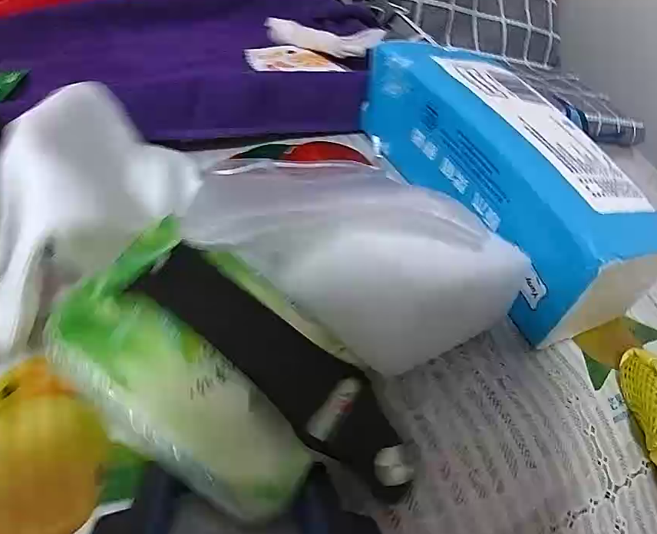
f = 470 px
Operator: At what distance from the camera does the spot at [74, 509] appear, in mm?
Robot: 101 mm
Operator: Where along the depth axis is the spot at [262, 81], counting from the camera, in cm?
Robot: 21.8 cm
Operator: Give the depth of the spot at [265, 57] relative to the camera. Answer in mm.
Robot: 306 mm
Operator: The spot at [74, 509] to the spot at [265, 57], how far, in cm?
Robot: 29.7 cm
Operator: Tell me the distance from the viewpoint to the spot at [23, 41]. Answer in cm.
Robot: 29.0 cm
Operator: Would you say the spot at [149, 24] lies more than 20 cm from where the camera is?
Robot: yes
